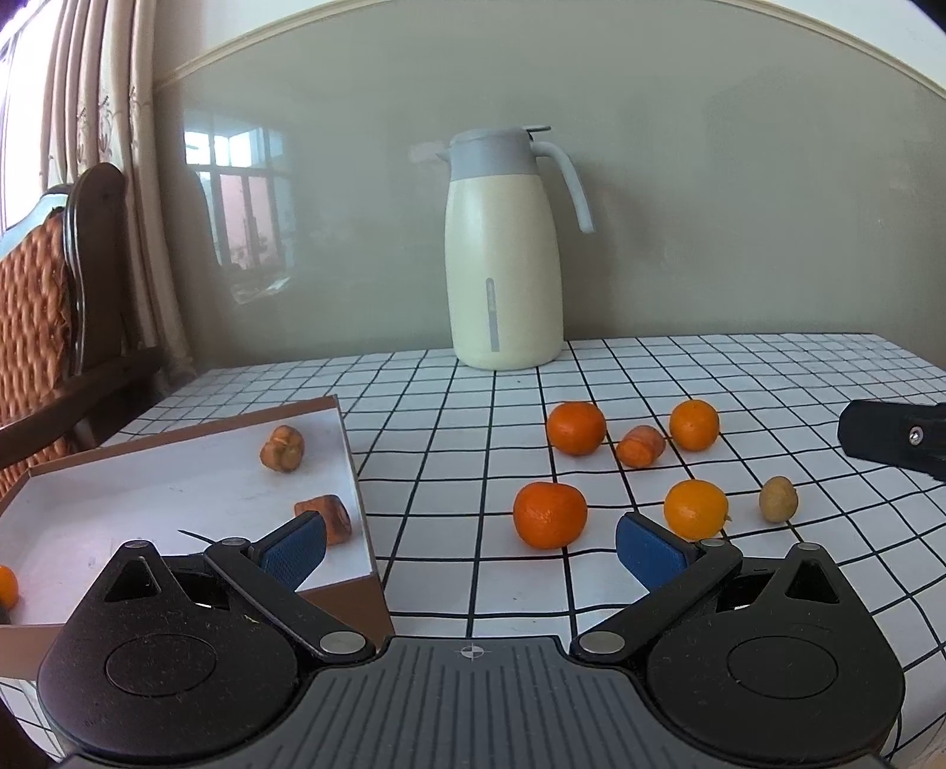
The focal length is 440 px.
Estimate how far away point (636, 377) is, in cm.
43.9
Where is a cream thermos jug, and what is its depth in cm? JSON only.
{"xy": [501, 246], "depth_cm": 43.6}
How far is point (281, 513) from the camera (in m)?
0.270
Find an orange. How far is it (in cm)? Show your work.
Pixel: (550, 513)
Opposite edges: (513, 515), (587, 515)
Apparent size = 587 − 513 = 74 px
Actual size ≈ 3.8 cm
Depth = focal length × actual size ÷ apparent size = 440 × 3.8 ÷ 74 = 22.6 cm
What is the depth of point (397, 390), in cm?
46.6
